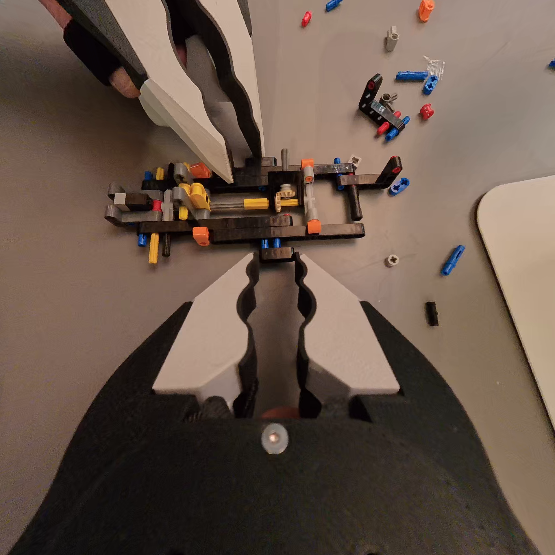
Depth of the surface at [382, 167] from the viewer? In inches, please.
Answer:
7.0 inches
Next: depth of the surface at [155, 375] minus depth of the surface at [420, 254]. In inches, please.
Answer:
-3.9 inches
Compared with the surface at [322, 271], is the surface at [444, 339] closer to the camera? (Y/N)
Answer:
N
